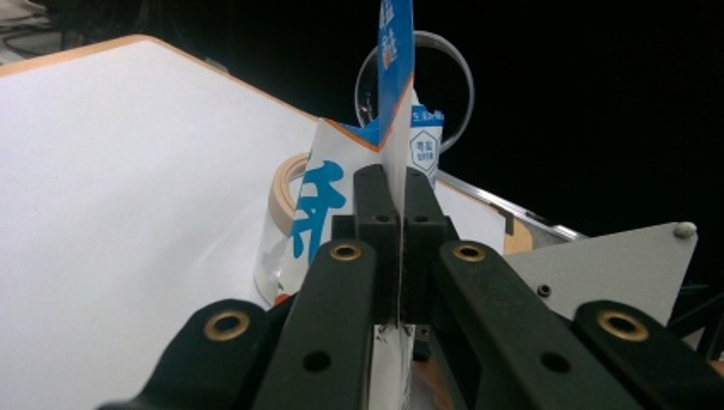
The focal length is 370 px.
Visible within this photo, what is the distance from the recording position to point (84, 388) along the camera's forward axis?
197 millimetres

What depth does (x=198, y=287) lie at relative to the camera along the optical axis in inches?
10.14

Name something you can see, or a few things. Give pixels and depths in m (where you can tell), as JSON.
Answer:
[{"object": "tape", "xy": [286, 183], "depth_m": 0.223}, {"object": "clear shield", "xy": [458, 77]}]

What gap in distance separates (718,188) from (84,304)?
1580mm

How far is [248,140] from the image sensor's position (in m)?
0.392

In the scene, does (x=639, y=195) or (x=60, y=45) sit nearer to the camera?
(x=639, y=195)

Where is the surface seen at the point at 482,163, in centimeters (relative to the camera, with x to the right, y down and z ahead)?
(45.1, -15.2, 136.2)

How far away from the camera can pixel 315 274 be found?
0.070 metres

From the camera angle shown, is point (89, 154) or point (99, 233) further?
point (89, 154)

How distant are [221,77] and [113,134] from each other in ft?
0.550

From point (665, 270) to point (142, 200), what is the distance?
0.331 m

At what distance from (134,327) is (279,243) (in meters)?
0.104

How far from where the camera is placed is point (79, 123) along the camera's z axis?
1.095 feet

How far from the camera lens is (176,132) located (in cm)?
36.6

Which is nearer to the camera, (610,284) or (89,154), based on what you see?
(610,284)

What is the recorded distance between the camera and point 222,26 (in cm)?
131.0

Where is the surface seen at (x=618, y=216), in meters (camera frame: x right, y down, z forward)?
(0.935, 0.042, 1.324)

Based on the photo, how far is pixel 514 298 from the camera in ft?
0.204
